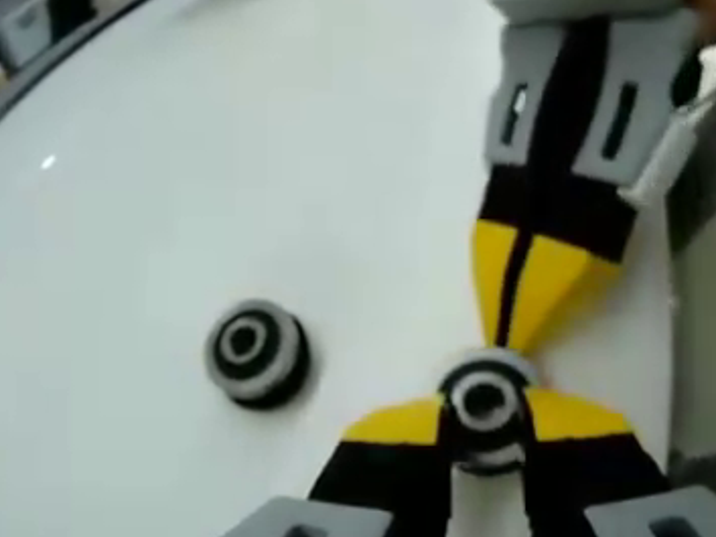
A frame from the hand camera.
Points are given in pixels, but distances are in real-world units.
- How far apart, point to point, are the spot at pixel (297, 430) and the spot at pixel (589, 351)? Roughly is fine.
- 4 inches
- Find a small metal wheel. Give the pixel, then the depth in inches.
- (487, 402), 5 inches
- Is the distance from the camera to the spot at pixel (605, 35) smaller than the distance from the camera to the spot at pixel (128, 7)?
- yep
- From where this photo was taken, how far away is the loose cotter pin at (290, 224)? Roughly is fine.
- I'd need a view that shows the loose cotter pin, and this one doesn't.
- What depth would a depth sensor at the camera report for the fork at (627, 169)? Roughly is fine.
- I can't answer that: there isn't a fork in the photo.
